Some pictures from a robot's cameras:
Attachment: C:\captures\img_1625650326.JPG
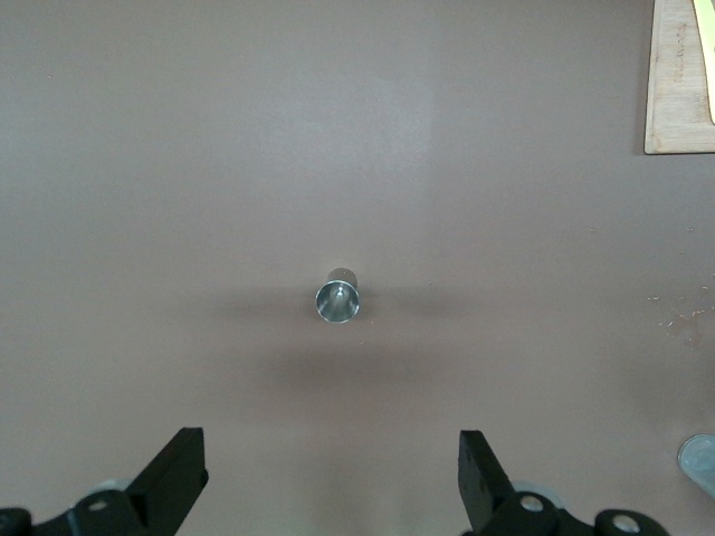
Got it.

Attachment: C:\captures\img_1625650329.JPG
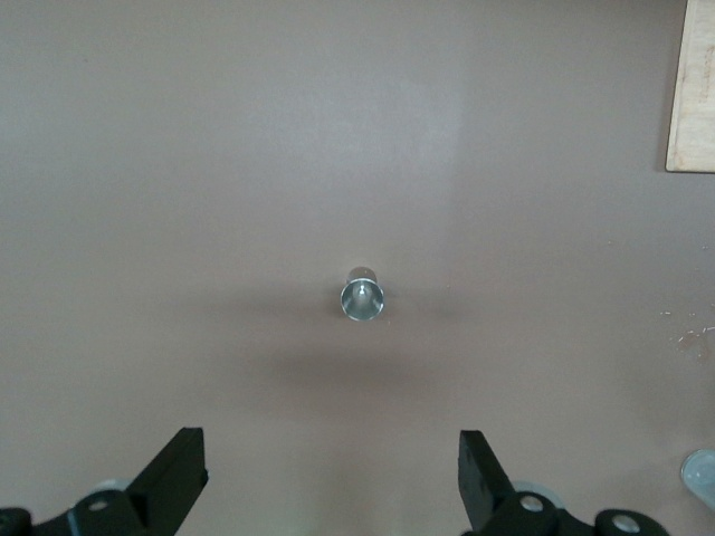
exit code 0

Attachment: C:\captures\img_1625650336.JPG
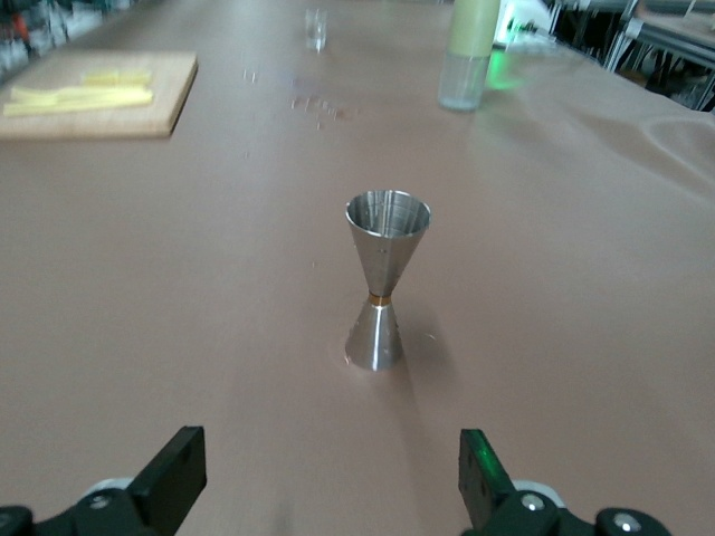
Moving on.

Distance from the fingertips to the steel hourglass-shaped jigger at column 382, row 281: 11 centimetres.
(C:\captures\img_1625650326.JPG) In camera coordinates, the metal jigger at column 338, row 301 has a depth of 48 centimetres.
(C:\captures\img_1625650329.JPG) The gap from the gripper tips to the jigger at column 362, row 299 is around 33 centimetres.
